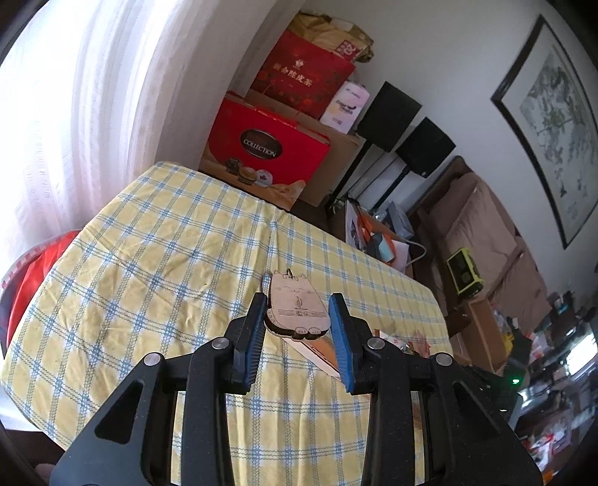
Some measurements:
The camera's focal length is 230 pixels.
Q1. how much farther is point (483, 319) compared to point (407, 113)
Give it in cm.
A1. 17.9 centimetres

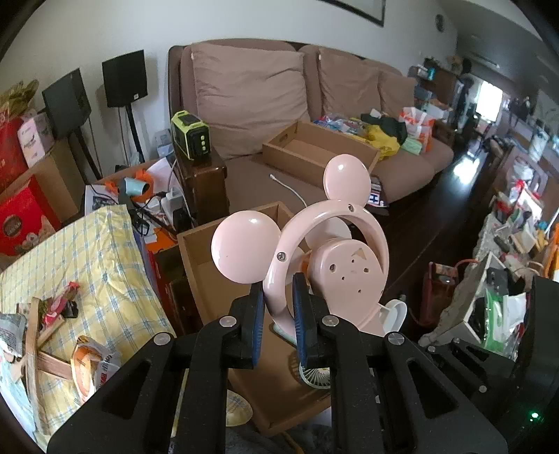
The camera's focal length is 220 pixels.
Q2. how much farther is point (182, 53) compared to point (258, 255)
Give it in cm.
A2. 54.0 centimetres

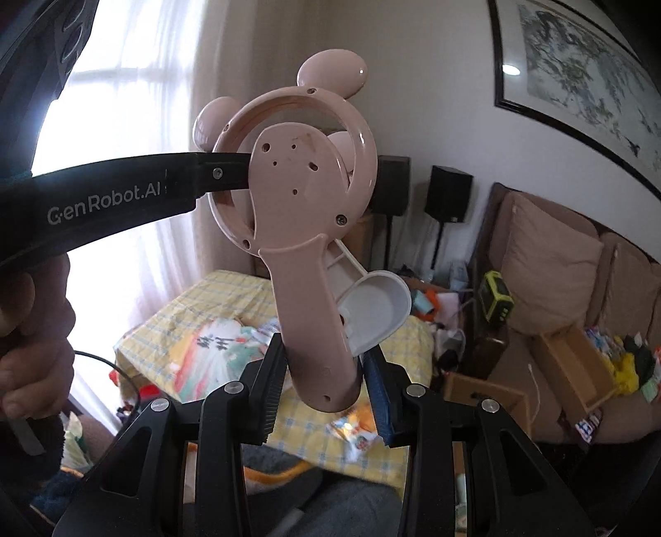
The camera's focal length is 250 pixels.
Q3. how much farther is point (220, 178) compared to point (455, 412)
Give it in cm.
A3. 2.7 centimetres

